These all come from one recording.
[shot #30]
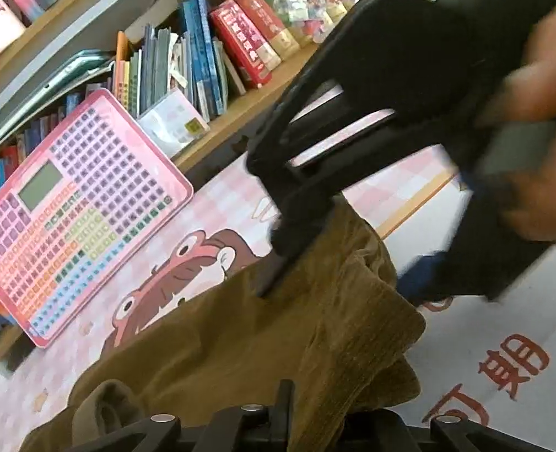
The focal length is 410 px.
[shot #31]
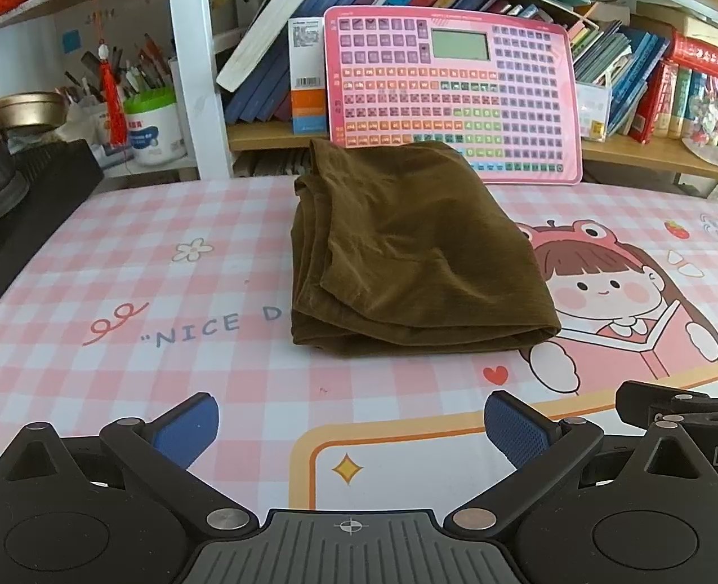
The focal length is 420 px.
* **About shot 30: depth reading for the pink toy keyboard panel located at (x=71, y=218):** 0.50 m.
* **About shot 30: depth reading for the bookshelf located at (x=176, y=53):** 0.55 m.
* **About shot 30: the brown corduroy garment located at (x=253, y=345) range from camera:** 0.23 m.
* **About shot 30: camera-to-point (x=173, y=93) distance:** 0.55 m.
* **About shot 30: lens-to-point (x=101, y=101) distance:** 0.51 m.
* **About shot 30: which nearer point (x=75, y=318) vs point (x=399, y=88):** Point (x=399, y=88).
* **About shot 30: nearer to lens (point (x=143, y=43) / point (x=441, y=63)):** Point (x=441, y=63).
